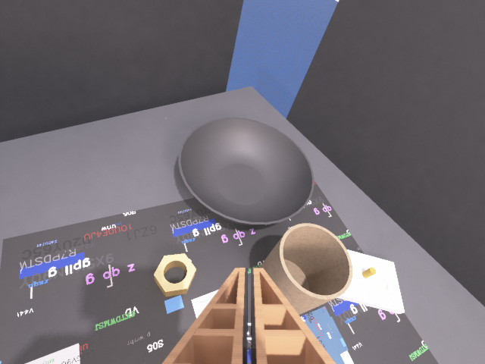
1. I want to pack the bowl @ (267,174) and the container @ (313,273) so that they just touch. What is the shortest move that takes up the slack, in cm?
2.4 cm
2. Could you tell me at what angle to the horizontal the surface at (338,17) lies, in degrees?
90 deg
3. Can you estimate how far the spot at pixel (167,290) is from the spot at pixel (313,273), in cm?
16.9 cm
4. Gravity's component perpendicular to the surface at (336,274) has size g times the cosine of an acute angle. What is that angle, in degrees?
90 deg
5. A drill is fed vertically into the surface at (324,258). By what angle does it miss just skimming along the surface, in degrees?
1 deg
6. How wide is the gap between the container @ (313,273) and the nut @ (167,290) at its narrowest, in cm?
7.3 cm
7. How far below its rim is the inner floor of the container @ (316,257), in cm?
8.8 cm
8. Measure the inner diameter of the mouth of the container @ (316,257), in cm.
6.7 cm
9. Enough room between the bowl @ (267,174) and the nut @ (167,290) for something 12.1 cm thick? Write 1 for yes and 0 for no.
0
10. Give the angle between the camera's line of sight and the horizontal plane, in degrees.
50 deg
